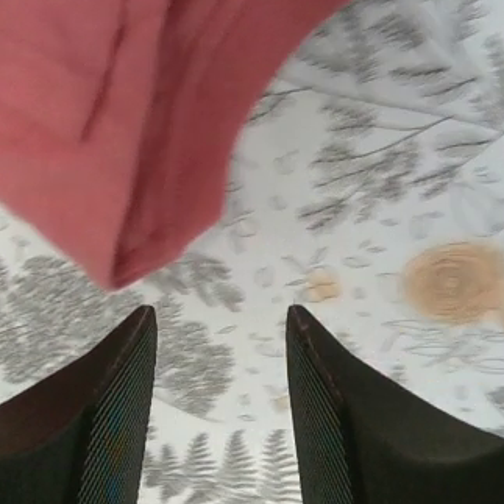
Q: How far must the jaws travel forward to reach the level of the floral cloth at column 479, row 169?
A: 7.5 cm
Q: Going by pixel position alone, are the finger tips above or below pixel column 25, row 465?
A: Above
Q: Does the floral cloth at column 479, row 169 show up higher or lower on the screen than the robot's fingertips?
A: Higher
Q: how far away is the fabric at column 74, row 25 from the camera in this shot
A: 18.0 cm
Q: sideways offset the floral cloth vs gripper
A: Right 9.0 cm
